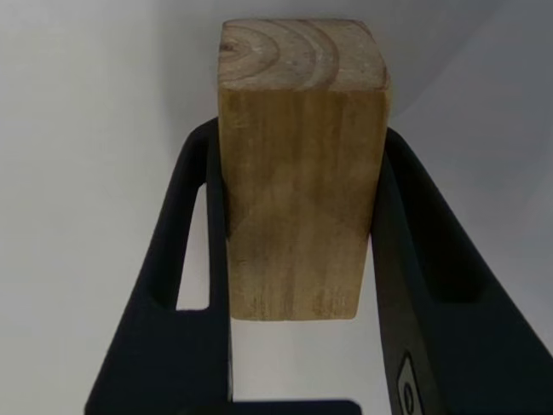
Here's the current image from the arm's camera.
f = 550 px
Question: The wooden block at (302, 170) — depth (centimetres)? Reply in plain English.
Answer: From the viewpoint of this photo, the wooden block at (302, 170) is 10.1cm away.

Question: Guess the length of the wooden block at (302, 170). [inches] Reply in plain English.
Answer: The real-world length of the wooden block at (302, 170) comes to approximately 2.6in.

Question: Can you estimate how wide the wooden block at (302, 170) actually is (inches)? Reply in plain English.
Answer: Side to side, the width of the wooden block at (302, 170) is about 1.1in.

